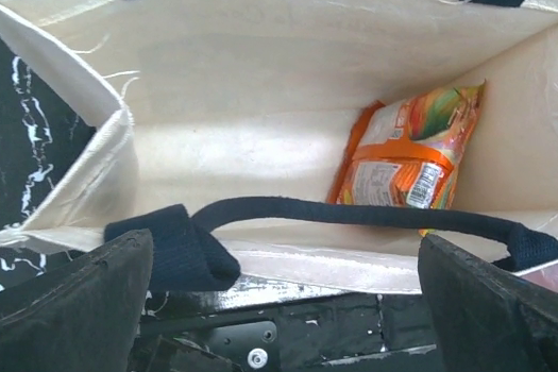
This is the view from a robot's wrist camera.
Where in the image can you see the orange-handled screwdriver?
not in the image
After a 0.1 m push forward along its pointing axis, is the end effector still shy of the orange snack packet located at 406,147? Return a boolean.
true
